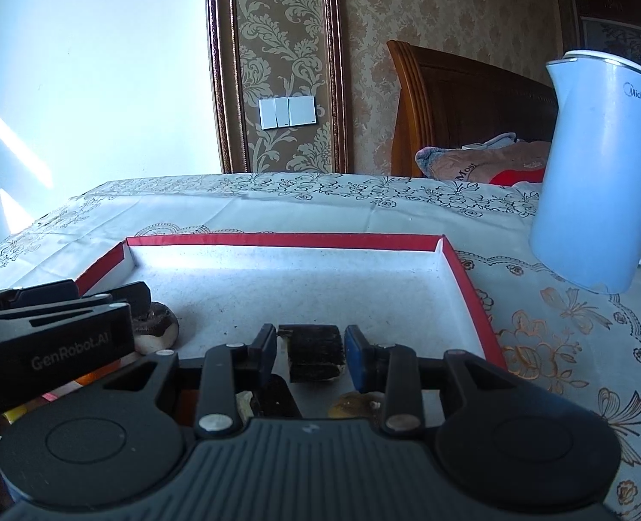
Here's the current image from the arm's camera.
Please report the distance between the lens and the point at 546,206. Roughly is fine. Approx. 275 millimetres
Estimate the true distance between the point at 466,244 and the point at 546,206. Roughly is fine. Approx. 103 millimetres
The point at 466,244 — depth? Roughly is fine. Approx. 321 millimetres
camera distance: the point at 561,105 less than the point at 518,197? Yep
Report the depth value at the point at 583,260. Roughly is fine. Approx. 236 millimetres
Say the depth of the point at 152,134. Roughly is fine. Approx. 766 millimetres
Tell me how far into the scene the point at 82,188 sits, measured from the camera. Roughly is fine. Approx. 739 millimetres
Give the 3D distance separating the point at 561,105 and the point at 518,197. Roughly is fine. Approx. 241 millimetres
